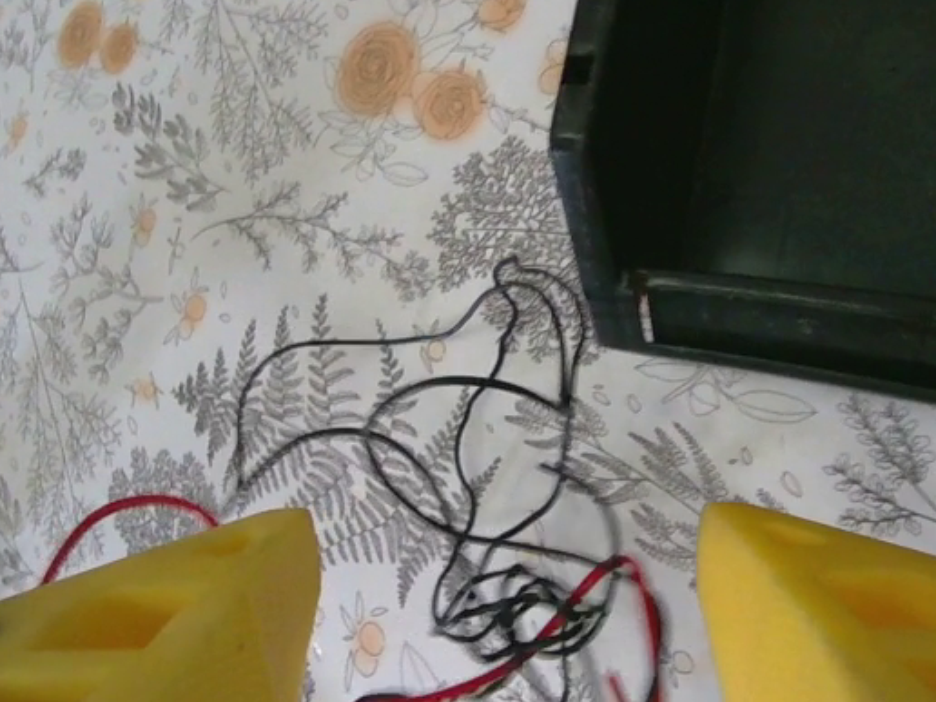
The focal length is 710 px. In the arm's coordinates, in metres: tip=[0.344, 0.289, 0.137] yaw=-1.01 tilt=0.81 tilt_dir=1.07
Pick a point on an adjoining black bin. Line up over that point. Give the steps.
Adjoining black bin: at (813, 126)
Going straight down, the gripper lands at: (701, 486)
Gap right in the picture ~ 0.041 m
Gap up in the picture ~ 0.098 m
Picture right, in the arm's axes = (cos(yaw), sin(yaw)) = (cos(-1.01), sin(-1.01)) = (0.532, -0.847)
Picture up, in the arm's axes = (-sin(yaw), cos(yaw)) = (0.847, 0.532)
Move = gap right * picture right + gap up * picture up = 0.041 * (0.532, -0.847) + 0.098 * (0.847, 0.532) = (0.105, 0.017) m
Target = tip + move = (0.344, 0.289) + (0.105, 0.017) = (0.449, 0.306) m
Distance to move = sqrt(0.105**2 + 0.017**2) = 0.106 m
Already lined up (within 0.02 m)? 0.106 >= 0.02, so no
